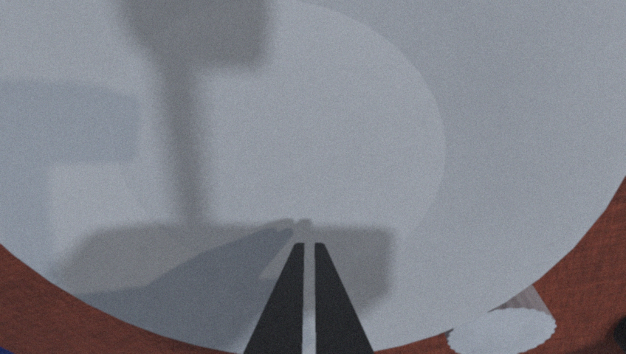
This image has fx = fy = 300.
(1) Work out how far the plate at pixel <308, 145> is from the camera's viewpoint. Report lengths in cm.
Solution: 12.0
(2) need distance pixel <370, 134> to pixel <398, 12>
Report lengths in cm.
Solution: 4.2
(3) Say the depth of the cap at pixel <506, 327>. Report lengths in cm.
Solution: 16.6
